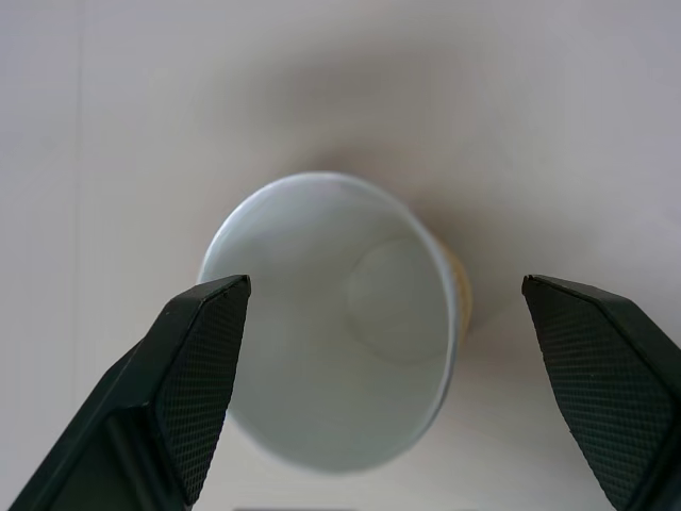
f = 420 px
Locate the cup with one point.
341,320
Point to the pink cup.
I don't see a pink cup.
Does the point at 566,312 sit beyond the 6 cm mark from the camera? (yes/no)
Yes.
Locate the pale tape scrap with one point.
I don't see any pale tape scrap in this image.
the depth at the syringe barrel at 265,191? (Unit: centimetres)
I can't see the syringe barrel here.
